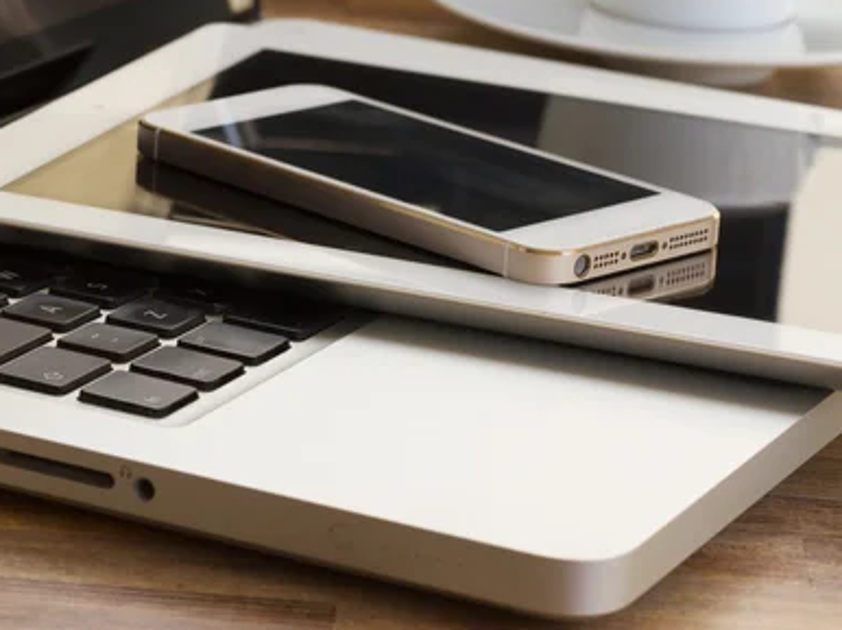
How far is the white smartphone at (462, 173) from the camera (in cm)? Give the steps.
Edges: (173, 107), (671, 261)
Actual size across the line of sight ≈ 11.0 cm
Size in pixels = √((671 - 173)² + (261 - 107)²) = 521 px
Focal length ≈ 3670 px
Distance from the camera = focal length · actual size / size in pixels = 3670 · 11.0 / 521 = 77.5 cm
